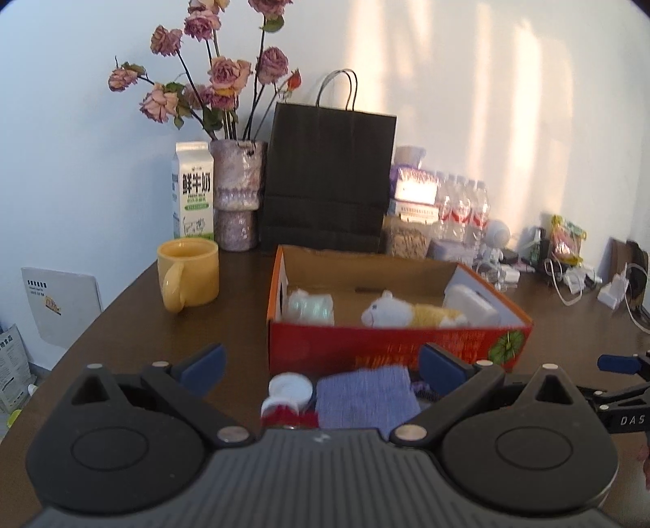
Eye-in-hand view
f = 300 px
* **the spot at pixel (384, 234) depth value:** 0.669 metres.
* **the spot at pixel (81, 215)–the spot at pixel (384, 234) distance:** 0.870 metres.
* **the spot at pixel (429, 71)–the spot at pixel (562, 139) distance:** 0.517 metres.
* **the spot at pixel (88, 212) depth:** 0.687 metres.
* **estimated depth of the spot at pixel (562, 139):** 0.687 metres.
